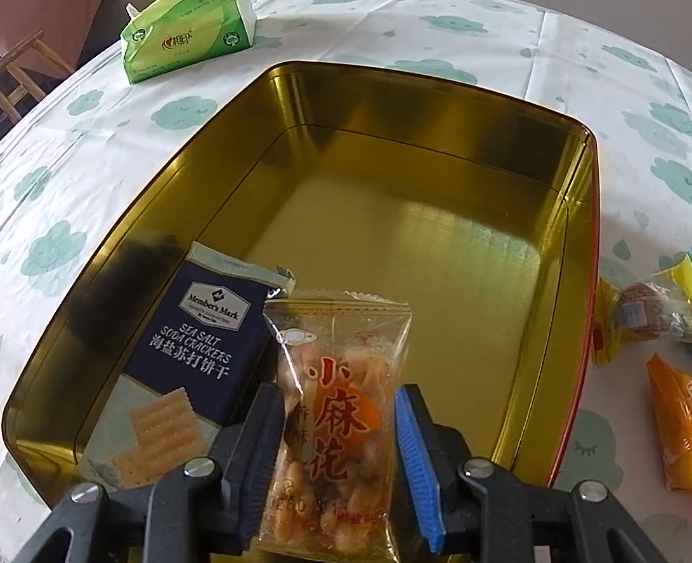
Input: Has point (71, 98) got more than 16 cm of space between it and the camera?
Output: Yes.
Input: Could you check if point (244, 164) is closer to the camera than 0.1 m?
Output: No.
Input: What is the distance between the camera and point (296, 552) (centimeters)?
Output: Approximately 10.5 cm.
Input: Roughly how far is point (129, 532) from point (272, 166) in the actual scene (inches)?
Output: Approximately 7.9 in.
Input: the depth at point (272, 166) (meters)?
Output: Approximately 0.220 m.
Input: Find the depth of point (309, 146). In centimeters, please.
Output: Approximately 22.6 cm.
